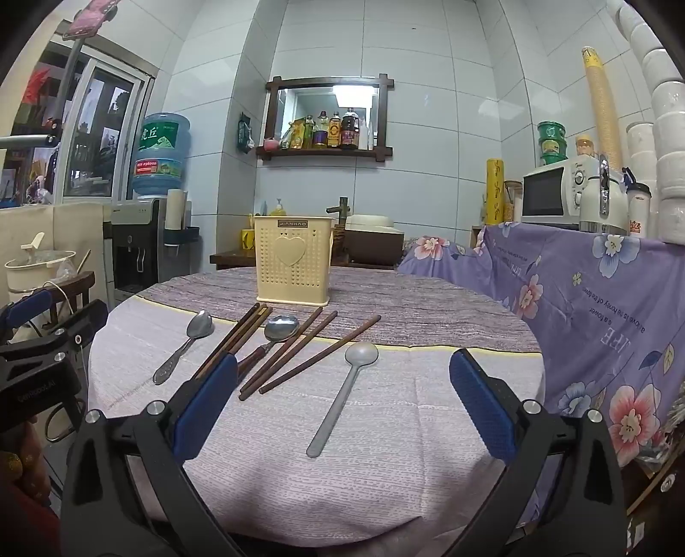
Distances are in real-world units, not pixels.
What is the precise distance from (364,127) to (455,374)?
1.452 meters

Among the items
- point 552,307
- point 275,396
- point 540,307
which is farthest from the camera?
point 540,307

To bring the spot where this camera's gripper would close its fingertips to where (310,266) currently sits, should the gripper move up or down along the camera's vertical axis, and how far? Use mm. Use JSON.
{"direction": "up", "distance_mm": 54}

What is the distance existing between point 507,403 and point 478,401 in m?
0.015

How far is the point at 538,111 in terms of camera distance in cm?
85.7

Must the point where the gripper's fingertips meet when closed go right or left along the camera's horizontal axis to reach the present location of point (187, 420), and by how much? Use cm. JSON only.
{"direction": "left", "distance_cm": 4.7}

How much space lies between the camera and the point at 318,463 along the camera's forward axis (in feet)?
0.451

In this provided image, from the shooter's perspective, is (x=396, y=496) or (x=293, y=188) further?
(x=293, y=188)

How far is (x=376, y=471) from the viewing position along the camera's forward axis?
0.428ft

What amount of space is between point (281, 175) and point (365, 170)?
0.490 metres

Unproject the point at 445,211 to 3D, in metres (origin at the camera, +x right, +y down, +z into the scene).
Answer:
(0.587, -0.369, 1.393)

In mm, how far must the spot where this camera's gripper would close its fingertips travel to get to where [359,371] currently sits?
143

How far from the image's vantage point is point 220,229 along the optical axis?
45.13 inches

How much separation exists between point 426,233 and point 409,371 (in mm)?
1285

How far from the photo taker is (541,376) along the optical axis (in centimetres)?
22.5

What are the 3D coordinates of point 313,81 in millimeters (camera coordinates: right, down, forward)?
(-180, -1176, 1262)

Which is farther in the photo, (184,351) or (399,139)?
(399,139)

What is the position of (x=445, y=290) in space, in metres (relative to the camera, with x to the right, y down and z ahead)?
(0.251, 0.033, 0.609)

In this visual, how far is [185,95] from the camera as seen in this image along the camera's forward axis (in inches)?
39.07

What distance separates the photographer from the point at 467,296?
56.2 centimetres

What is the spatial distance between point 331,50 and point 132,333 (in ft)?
6.053

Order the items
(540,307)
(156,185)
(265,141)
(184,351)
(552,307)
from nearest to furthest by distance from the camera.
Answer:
(184,351), (552,307), (540,307), (156,185), (265,141)

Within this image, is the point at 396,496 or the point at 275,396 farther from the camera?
the point at 275,396

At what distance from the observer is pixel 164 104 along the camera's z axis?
101.0 centimetres

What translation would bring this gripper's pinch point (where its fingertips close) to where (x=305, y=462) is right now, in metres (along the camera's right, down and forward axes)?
(-0.025, 0.083, 0.009)

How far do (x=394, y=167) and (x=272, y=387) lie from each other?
1.402m

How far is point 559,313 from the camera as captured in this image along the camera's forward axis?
54.3cm
